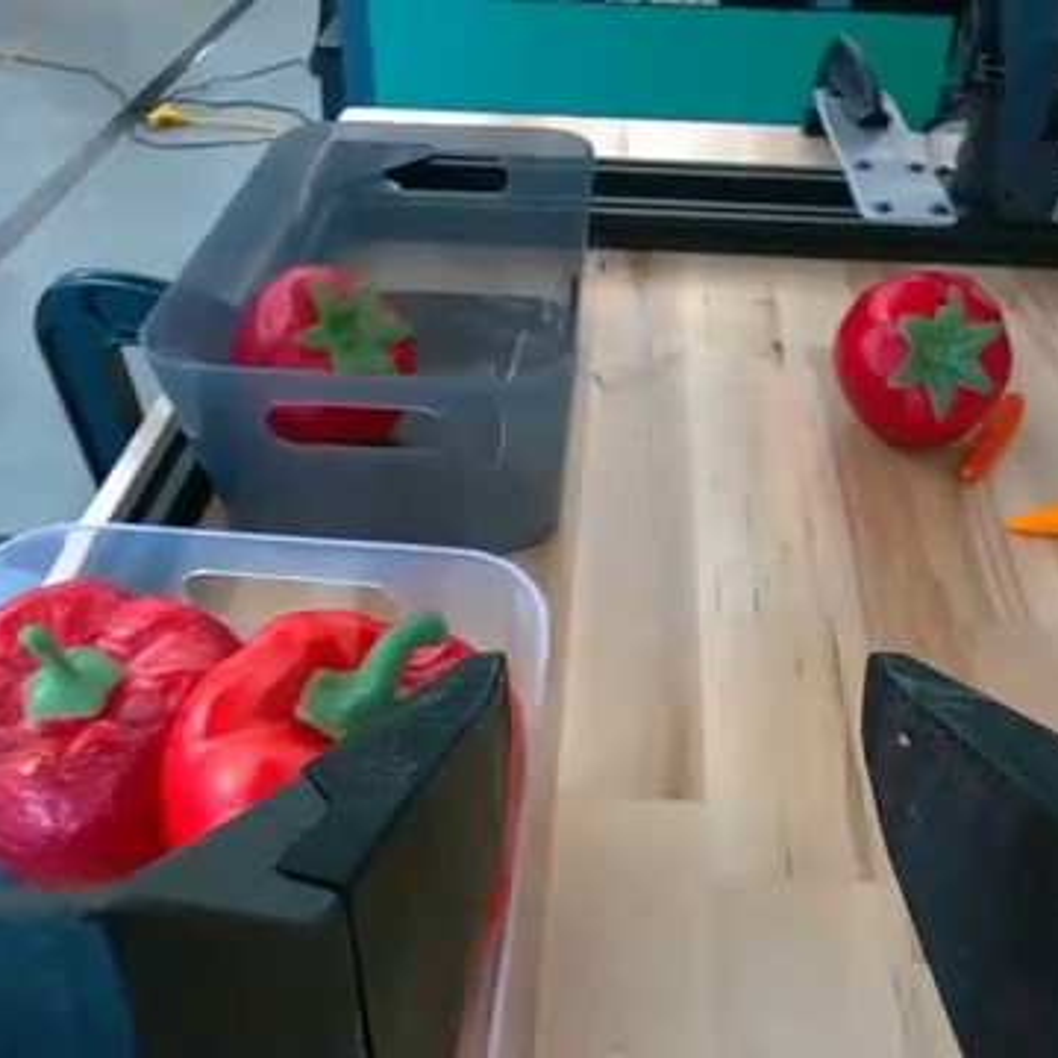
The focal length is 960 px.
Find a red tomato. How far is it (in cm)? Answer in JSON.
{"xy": [921, 342], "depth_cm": 35.3}
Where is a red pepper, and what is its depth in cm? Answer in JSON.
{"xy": [39, 733], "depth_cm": 20.0}
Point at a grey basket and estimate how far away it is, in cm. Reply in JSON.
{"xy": [439, 207], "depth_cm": 43.8}
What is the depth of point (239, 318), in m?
0.341
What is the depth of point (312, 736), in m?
0.186
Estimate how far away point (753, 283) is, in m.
0.492
